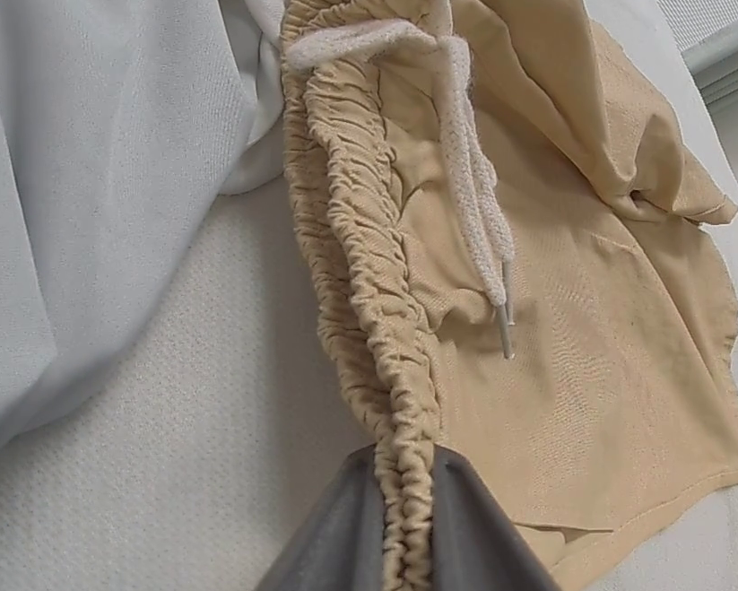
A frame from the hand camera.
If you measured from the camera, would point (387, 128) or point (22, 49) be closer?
point (22, 49)

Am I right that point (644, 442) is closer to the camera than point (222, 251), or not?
no

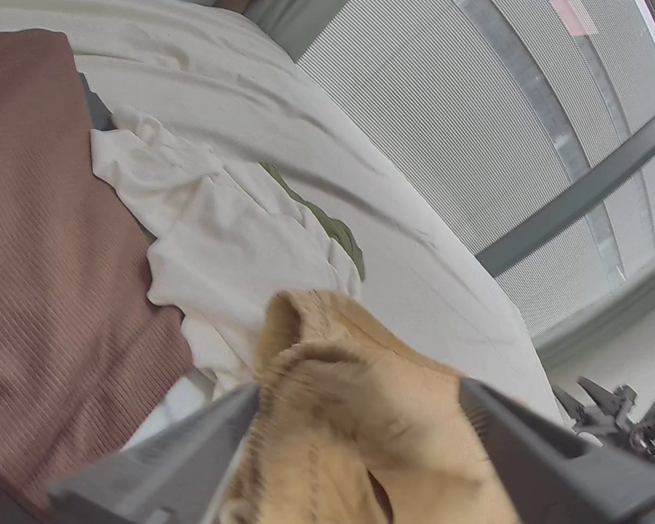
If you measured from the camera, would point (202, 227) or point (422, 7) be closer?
point (202, 227)

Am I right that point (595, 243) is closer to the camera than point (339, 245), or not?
no

